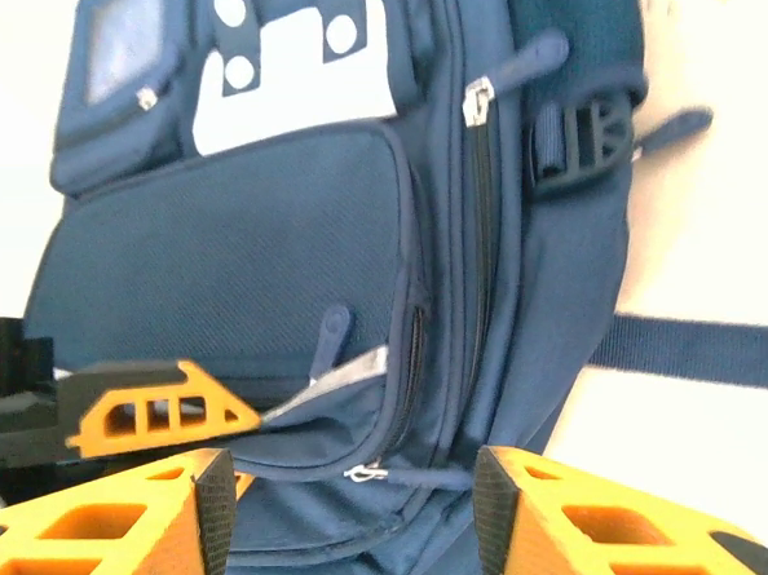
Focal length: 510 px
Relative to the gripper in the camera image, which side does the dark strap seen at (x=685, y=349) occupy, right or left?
right
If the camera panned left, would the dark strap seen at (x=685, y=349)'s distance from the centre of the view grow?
yes
